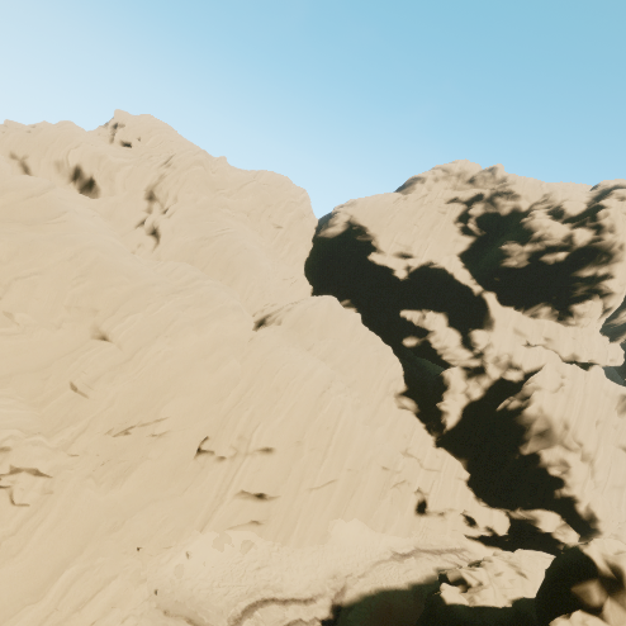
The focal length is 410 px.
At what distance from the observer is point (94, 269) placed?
2289 cm

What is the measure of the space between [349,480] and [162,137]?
42744 millimetres

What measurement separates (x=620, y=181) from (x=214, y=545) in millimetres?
52880

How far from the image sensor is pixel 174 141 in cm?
4979

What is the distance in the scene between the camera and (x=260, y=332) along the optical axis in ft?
104

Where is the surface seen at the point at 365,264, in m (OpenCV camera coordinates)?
(6.57, -6.16, 49.17)

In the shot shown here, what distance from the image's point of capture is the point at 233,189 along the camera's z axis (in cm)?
4522

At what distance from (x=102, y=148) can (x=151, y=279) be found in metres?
21.4

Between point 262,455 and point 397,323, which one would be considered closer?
point 262,455

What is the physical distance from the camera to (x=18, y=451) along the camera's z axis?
55.0ft

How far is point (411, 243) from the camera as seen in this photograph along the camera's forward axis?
47.6 m

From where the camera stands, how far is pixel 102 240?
23.9m

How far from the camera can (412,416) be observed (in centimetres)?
3792

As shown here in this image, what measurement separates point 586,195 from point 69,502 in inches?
2014

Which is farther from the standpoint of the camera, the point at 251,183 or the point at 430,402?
the point at 251,183

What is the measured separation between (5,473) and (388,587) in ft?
70.0

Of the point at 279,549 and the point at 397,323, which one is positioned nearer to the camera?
the point at 279,549

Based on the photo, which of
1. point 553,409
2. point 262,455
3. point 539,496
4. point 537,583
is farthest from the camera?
point 539,496

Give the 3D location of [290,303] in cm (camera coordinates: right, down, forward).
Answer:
(-211, -112, 4084)

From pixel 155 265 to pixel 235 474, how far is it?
15.3 meters

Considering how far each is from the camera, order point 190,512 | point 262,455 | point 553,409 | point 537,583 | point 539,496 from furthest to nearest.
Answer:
point 539,496 → point 553,409 → point 262,455 → point 190,512 → point 537,583

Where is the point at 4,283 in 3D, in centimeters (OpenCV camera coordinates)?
(-1450, -152, 1998)

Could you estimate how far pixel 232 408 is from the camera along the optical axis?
26027 millimetres
